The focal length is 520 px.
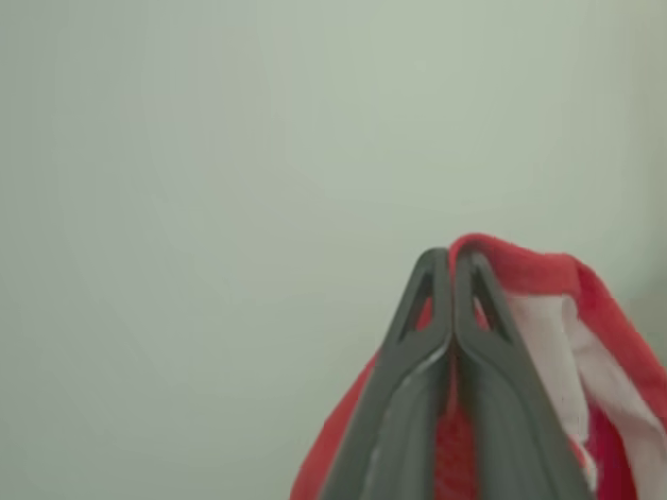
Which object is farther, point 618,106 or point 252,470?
point 618,106

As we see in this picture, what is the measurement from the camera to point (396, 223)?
839mm

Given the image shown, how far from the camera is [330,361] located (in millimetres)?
808

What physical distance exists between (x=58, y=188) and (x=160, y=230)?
0.368ft

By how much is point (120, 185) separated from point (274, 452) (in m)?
0.411

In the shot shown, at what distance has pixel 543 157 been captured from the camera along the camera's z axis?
972 mm

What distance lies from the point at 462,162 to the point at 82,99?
0.554m

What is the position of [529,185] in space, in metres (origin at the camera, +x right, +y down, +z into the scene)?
(0.382, -0.128, 0.965)

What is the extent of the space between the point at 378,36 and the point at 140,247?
17.57 inches

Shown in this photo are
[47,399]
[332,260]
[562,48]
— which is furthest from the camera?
[562,48]

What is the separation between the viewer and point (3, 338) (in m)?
0.627

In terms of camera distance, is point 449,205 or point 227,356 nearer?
point 227,356

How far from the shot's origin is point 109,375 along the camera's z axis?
0.675 meters

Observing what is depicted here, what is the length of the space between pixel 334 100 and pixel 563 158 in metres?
0.524

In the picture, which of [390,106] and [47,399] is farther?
[390,106]

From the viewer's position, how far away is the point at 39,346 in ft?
2.108

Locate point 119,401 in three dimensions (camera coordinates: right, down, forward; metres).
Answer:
(-0.243, 0.177, 0.681)

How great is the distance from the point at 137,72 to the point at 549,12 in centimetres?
74.3

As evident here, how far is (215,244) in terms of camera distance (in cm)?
71.7

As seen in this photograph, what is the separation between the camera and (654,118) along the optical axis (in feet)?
3.730

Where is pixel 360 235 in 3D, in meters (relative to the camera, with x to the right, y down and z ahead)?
(0.043, -0.023, 0.810)

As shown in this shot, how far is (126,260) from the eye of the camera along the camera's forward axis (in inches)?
26.53

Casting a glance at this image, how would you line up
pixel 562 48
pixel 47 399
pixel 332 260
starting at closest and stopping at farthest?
pixel 47 399 < pixel 332 260 < pixel 562 48
